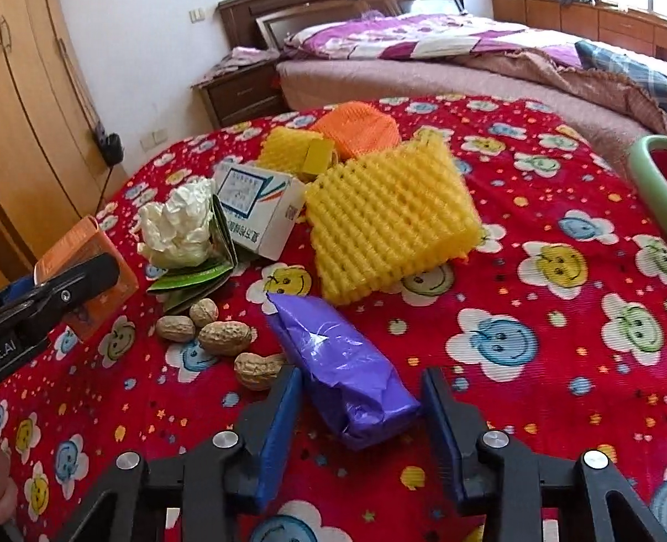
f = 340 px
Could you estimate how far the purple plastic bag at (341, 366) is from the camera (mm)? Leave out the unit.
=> 114
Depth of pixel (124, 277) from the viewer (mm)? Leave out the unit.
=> 163
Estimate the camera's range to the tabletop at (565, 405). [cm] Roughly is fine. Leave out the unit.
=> 10
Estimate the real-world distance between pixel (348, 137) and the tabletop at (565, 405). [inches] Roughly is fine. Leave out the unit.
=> 8
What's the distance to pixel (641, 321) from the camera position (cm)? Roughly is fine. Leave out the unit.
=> 11
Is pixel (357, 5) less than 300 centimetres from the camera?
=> Yep.
